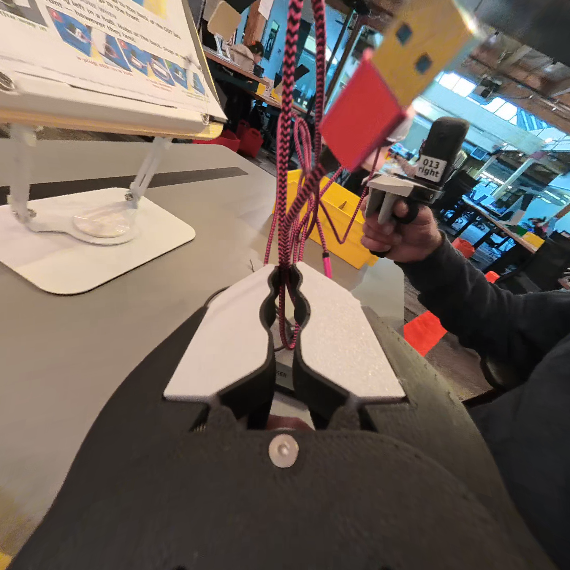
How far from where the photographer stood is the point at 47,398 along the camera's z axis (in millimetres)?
191

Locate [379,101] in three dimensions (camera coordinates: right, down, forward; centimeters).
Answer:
(2.7, -5.3, 6.9)

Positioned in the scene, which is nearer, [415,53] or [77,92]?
[415,53]

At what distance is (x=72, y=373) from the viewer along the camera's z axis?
0.686 feet

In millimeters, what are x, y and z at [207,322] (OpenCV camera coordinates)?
(-28, 14, 87)

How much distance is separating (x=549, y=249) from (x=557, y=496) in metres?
2.724

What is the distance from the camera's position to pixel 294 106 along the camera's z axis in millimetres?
3794

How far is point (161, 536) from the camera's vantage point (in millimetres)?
39

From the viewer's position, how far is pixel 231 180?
663 millimetres

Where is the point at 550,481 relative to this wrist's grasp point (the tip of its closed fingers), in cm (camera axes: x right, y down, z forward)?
(23.2, 18.2, 6.6)

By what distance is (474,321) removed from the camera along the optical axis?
0.405 metres

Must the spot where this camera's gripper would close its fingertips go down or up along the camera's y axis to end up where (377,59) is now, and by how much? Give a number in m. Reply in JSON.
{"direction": "up", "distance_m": 0.052}

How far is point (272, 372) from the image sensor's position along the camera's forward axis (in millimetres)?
76

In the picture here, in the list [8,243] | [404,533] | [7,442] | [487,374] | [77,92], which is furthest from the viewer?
[487,374]

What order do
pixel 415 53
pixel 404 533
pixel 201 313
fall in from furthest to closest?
pixel 201 313 → pixel 415 53 → pixel 404 533

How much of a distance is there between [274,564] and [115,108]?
30.7 cm

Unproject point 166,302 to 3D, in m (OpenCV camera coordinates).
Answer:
(-0.148, 0.022, 0.299)

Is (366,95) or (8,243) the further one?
(8,243)

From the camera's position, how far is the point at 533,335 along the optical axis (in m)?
0.370

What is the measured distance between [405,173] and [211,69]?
204.4 cm

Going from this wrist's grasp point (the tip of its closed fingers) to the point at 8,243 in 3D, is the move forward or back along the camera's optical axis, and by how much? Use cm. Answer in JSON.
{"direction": "forward", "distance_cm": 12.1}

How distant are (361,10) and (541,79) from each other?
4444mm

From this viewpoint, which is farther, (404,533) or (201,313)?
(201,313)

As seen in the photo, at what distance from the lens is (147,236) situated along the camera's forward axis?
1.194 ft

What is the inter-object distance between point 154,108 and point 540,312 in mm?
596

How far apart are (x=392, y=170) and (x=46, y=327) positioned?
2.209 metres

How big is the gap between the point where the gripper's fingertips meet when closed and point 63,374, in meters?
0.219
